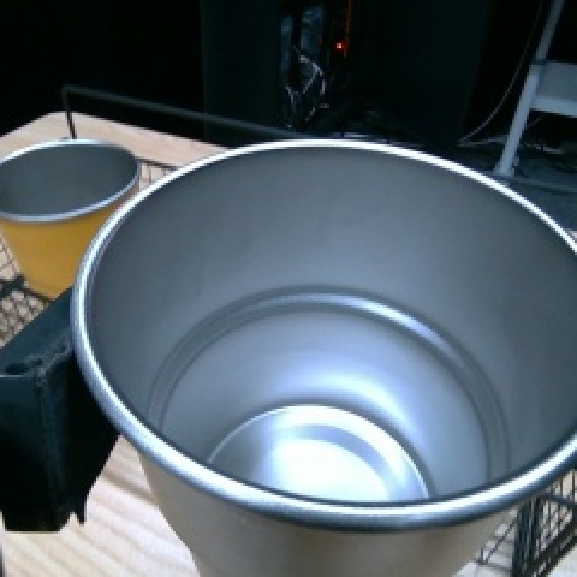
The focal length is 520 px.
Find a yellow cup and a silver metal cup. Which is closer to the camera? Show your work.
Yellow cup: at (56, 186), depth ~ 31.9 cm
Silver metal cup: at (349, 342), depth ~ 12.1 cm
Comparison: 12.1 < 31.9
Answer: silver metal cup
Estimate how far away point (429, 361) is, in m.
0.112
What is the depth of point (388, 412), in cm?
12.3
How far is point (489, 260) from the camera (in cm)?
9.4
